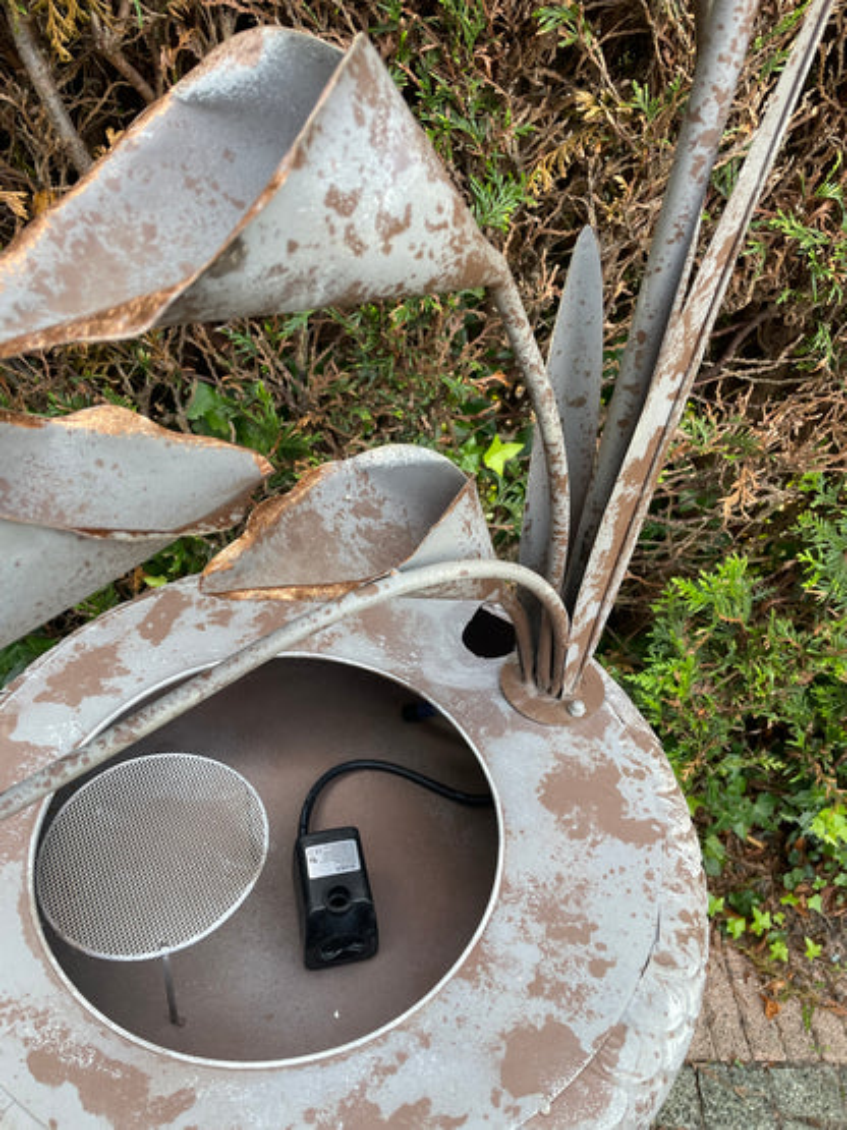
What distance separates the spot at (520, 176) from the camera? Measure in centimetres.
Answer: 79.2 cm.
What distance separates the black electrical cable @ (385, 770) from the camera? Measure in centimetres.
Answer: 60.4 cm.
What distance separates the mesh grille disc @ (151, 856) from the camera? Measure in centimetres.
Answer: 51.6 cm.
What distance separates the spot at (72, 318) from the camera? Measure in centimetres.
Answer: 32.6 cm.
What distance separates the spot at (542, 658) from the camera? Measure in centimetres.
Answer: 53.1 cm.
